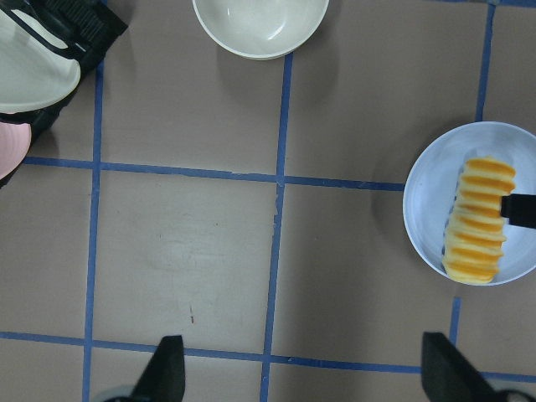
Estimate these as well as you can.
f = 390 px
I'm wondering how far the bread seen at (475, 238) is from the white bowl seen at (260, 29).
A. 77.4 cm
B. 168.2 cm
C. 35.6 cm
C.
the depth at the white bowl seen at (260, 29)?
A. 102.6 cm
B. 47.4 cm
B.
Please tell me how long the bread seen at (475, 238) is.
A. 30.2 cm
B. 15.0 cm
B.
